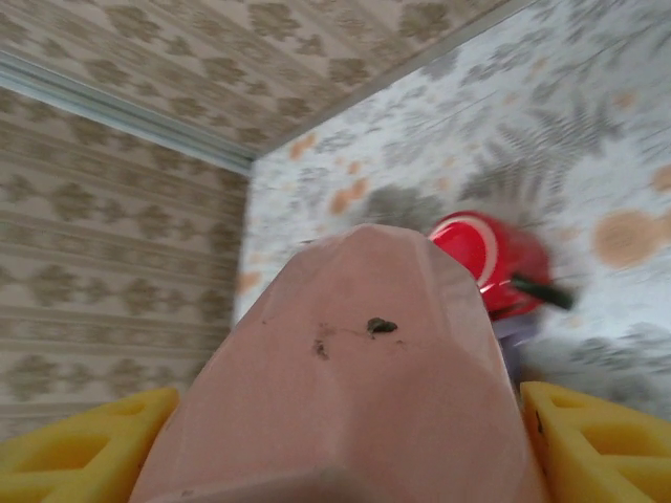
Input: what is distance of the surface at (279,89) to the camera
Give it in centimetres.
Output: 67.8 centimetres
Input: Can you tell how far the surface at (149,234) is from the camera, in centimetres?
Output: 75.9 centimetres
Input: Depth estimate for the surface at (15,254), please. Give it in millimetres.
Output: 622 millimetres
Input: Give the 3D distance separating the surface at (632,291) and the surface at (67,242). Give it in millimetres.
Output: 765 millimetres
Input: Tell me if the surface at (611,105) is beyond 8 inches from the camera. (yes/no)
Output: yes
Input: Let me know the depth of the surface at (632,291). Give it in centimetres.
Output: 31.2 centimetres
